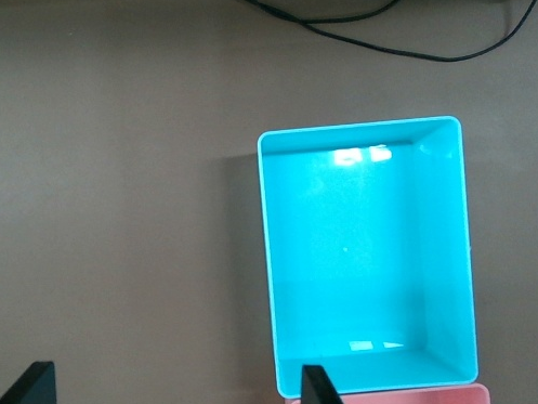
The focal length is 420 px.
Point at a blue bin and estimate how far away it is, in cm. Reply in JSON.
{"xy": [364, 200], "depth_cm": 59.0}
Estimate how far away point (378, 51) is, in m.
0.586
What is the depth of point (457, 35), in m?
0.583
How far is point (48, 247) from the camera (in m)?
0.601
